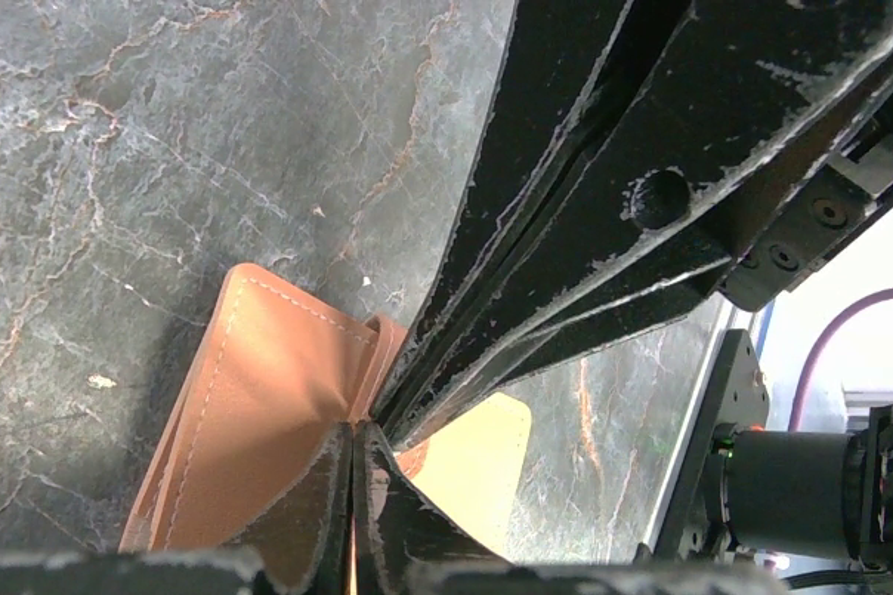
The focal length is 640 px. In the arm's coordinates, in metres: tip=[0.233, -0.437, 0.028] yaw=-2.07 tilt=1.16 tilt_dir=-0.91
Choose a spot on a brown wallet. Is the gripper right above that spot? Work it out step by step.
Brown wallet: pixel (291, 363)
Where the gripper would land: (351, 437)
Gap right in the image ≈ -0.014 m
Gap up in the image ≈ 0.016 m
Image right, in the arm's axes = (cos(yaw), sin(yaw)) = (cos(-2.07), sin(-2.07)) = (-0.479, -0.878)
Image up, in the arm's axes = (-sin(yaw), cos(yaw)) = (0.878, -0.479)
Move = gap right × image right + gap up × image up = -0.014 × (-0.479, -0.878) + 0.016 × (0.878, -0.479) = (0.021, 0.005) m
Target = tip + move = (0.233, -0.437) + (0.021, 0.005) = (0.254, -0.432) m
Distance to move = √(0.021² + 0.005²) = 0.022 m
Lined up (within 0.02 m)? 0.022 ≥ 0.02, so no
